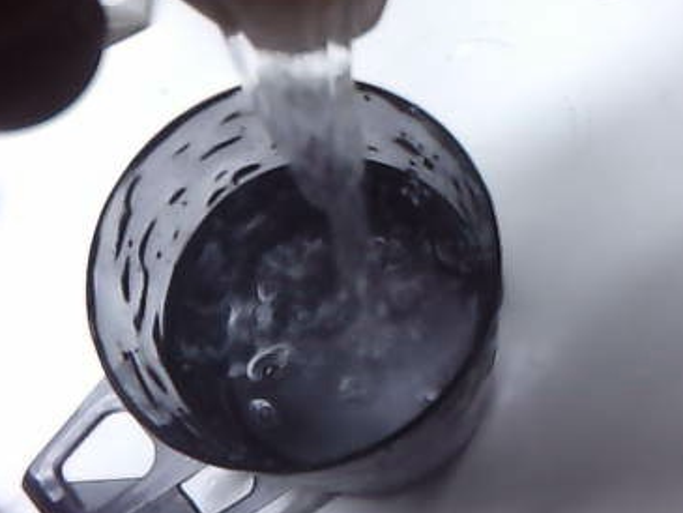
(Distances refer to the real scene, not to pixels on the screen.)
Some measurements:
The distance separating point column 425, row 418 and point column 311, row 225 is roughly 9.2 centimeters.
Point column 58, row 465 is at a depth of 16.7 centimeters.
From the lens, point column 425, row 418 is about 14.5 centimeters away.
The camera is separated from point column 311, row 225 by 22.6 centimeters.
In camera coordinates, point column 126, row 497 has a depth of 16.4 centimeters.
